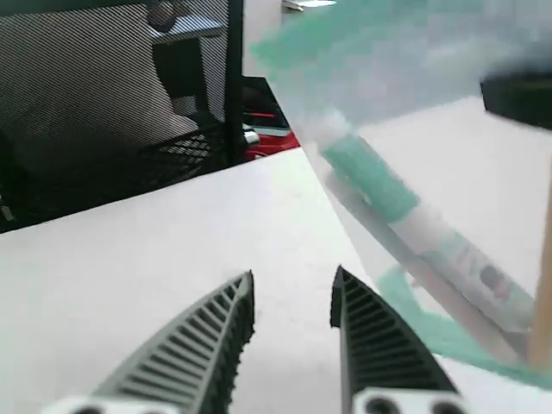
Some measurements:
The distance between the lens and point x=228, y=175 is 559 mm.
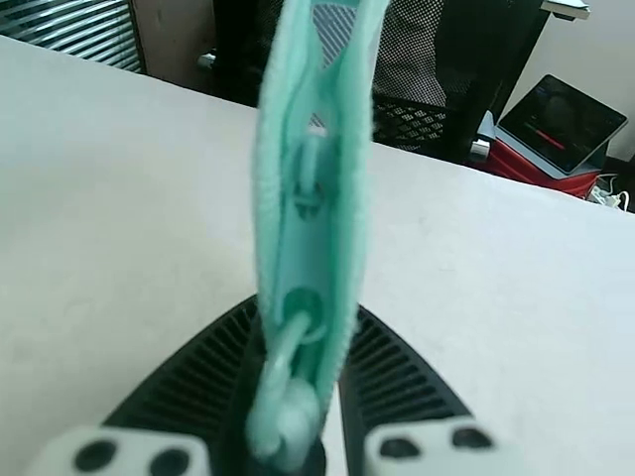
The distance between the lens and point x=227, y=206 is 337 mm.
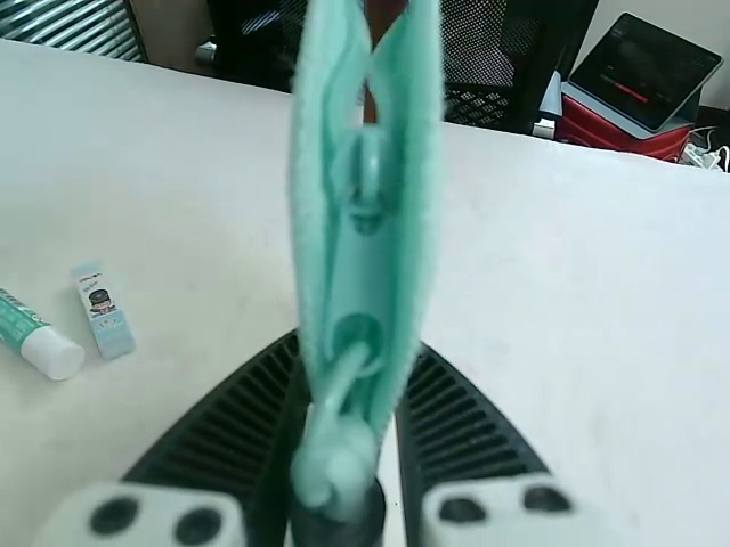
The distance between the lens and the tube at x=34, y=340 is 248 mm.
